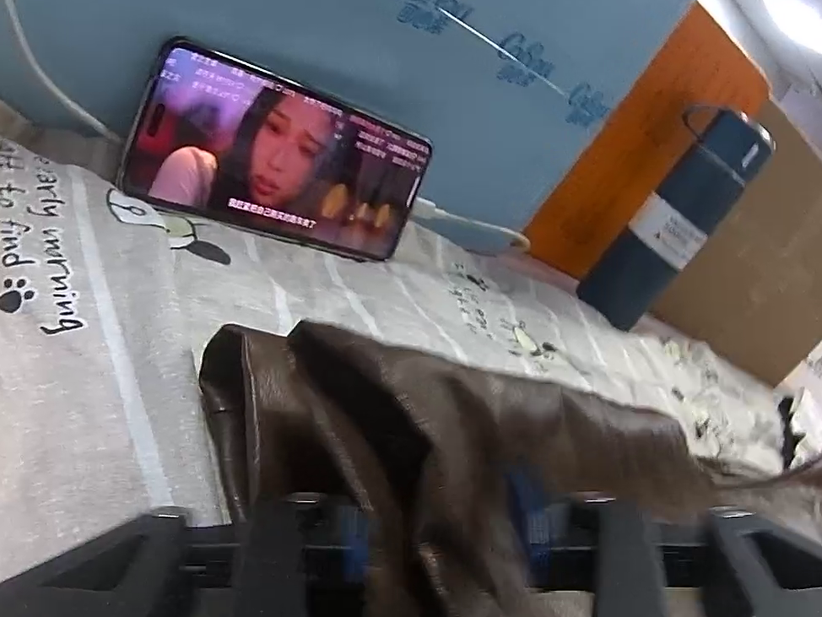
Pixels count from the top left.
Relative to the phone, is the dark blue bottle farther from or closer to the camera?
farther
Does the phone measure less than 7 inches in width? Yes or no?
yes
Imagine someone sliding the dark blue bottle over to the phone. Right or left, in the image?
left
